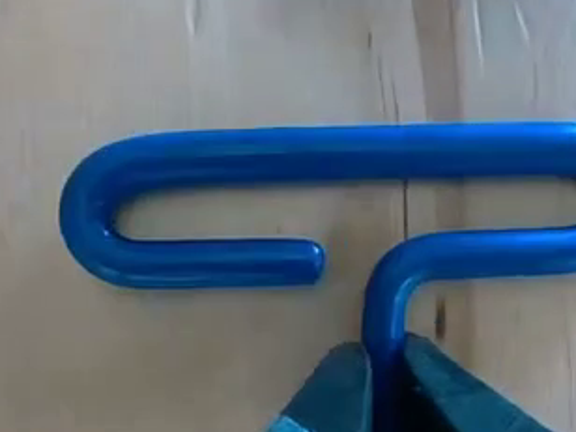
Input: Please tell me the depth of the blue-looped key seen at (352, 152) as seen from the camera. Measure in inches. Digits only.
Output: 3.8
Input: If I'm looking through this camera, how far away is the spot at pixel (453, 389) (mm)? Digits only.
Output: 79
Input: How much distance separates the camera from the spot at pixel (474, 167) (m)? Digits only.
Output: 0.098
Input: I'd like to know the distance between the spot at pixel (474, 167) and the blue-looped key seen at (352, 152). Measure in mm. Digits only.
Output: 20
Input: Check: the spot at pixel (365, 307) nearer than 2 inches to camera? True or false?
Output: false
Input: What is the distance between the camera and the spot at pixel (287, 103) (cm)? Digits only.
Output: 10.2
